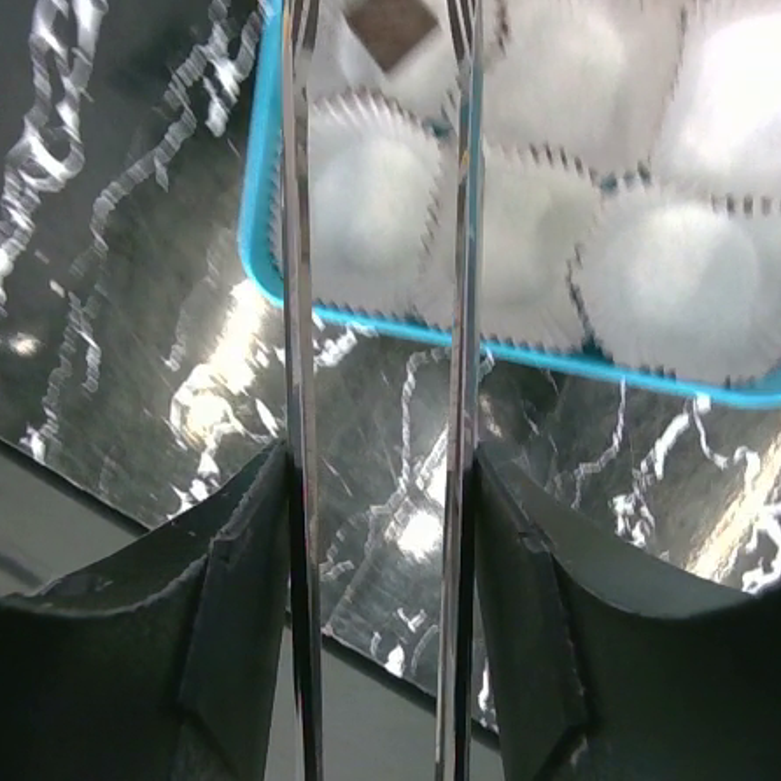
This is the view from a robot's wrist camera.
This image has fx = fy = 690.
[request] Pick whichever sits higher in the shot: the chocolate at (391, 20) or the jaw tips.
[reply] The chocolate at (391, 20).
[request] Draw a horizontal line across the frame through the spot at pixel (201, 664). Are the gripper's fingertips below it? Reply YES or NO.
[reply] NO.
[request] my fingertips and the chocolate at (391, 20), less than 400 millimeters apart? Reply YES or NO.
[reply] YES.
